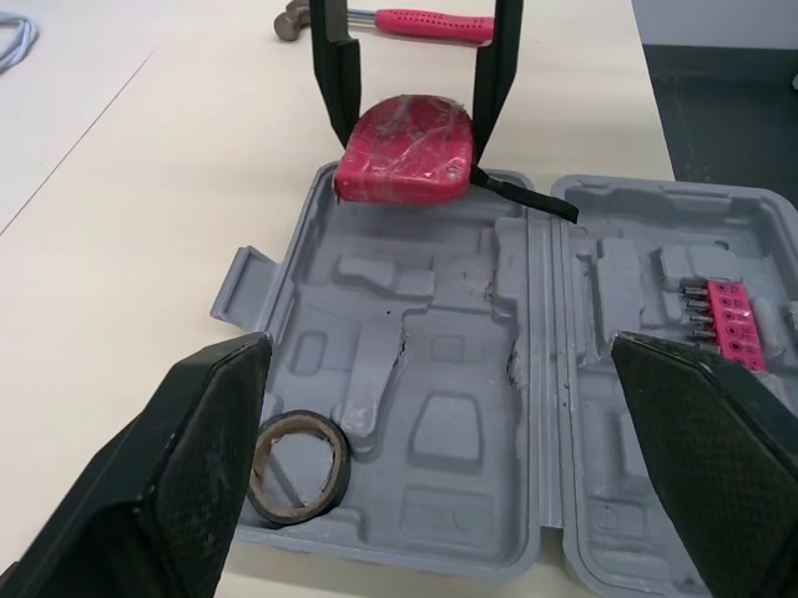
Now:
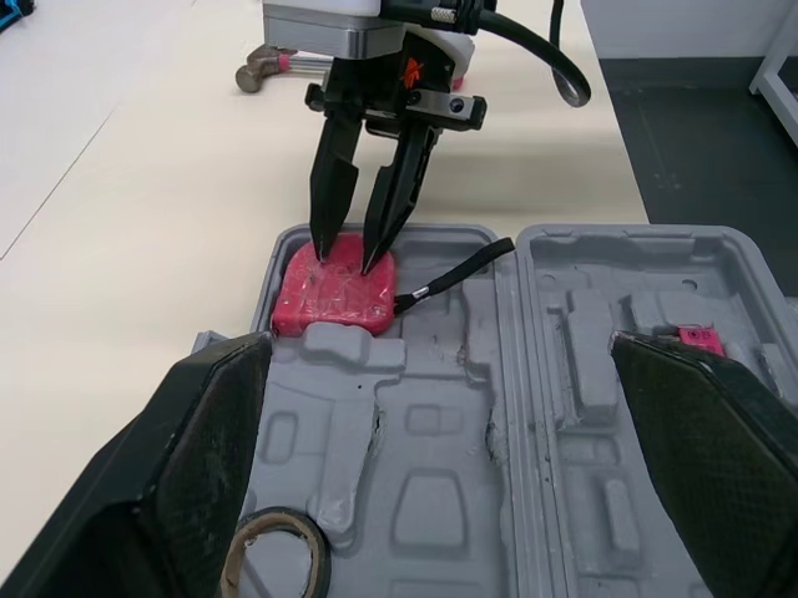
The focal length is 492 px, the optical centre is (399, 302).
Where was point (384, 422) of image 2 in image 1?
[409, 347]
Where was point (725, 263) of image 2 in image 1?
[759, 226]
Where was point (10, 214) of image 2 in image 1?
[58, 136]
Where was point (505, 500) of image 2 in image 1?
[522, 423]
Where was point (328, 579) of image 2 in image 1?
[347, 480]
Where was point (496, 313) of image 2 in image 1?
[526, 254]
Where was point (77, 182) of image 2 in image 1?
[123, 110]
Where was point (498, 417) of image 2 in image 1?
[521, 347]
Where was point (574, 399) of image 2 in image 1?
[596, 339]
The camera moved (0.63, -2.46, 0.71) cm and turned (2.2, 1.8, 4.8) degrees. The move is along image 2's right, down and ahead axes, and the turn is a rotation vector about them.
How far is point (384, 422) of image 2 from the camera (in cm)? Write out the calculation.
Same point in image 1: (409, 347)
Lens distortion: small
Without the rotation = (409, 347) rotated by (-2.2, -1.8, -4.8) degrees = (398, 366)
Disparity in y = 366 − 422 = -56 px
Pixels from centre = 366 − 302 = 64 px
Depth = (focal length × move down − pixels from centre × move ahead) ÷ disparity = (492 × (-2.46) − 64 × 0.71) ÷ (-56) = (-1210.32 − 45.44) ÷ (-56) = -1255.76 ÷ (-56) = 22.4 cm
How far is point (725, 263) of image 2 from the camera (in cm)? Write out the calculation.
Same point in image 1: (759, 226)
Lens distortion: small
Without the rotation = (759, 226) rotated by (-2.2, -1.8, -4.8) degrees = (727, 218)
Disparity in y = 218 − 263 = -45 px
Pixels from centre = 218 − 302 = -84 px
Depth = (focal length × move down − pixels from centre × move ahead) ÷ disparity = (492 × (-2.46) − (-84) × 0.71) ÷ (-45) = (-1210.32 − (-59.64)) ÷ (-45) = -1150.68 ÷ (-45) = 25.6 cm
